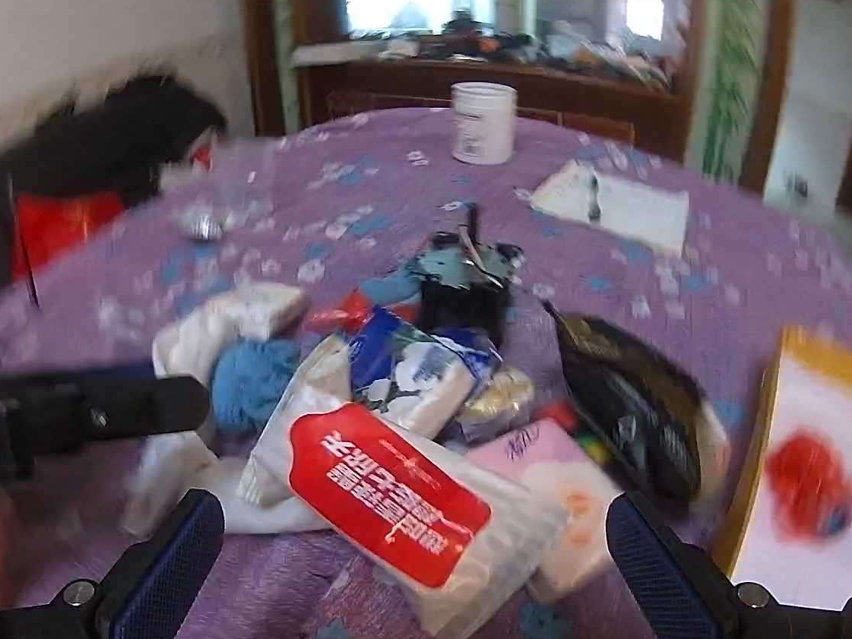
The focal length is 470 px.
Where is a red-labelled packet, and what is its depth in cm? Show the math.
Position in the image: (355, 472)
Edge pixels: (293, 423), (461, 554)
Apparent size = √((461 − 293)² + (554 − 423)²) = 213 px
True size ≈ 7.6 cm
Depth = focal length × true size ÷ apparent size = 470 × 7.6 ÷ 213 = 16.8 cm
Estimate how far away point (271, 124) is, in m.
1.633
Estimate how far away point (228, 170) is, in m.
0.434
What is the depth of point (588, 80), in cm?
99.5
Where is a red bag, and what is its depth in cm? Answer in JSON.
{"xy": [51, 225], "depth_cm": 75.9}
